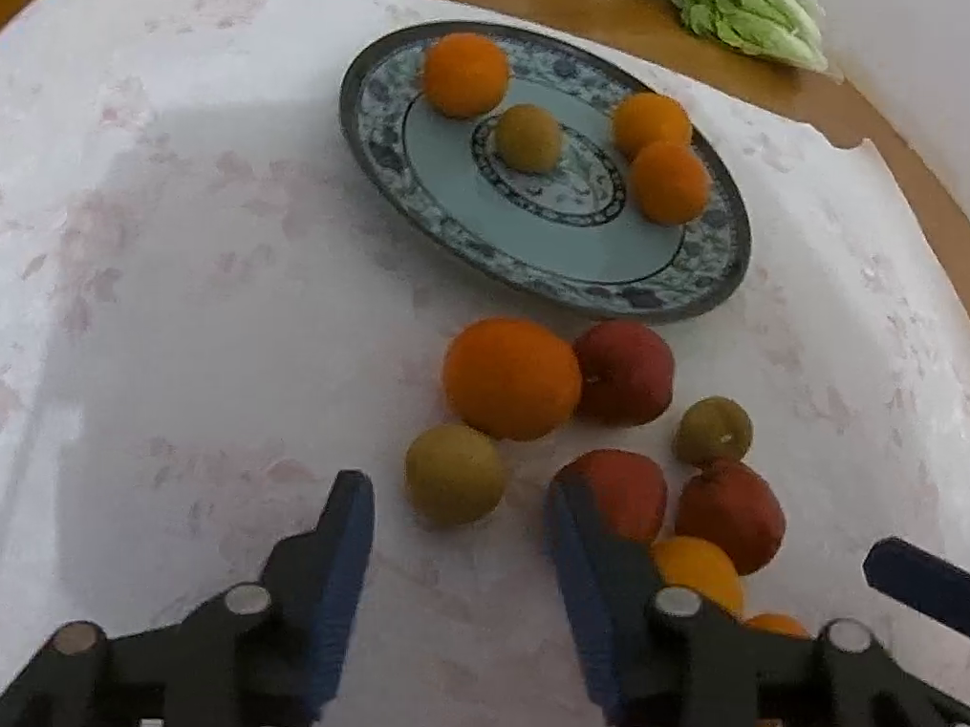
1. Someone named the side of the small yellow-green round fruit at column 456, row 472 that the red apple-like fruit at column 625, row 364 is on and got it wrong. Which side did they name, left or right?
Left
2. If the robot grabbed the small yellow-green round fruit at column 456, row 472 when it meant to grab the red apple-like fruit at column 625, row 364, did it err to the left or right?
Left
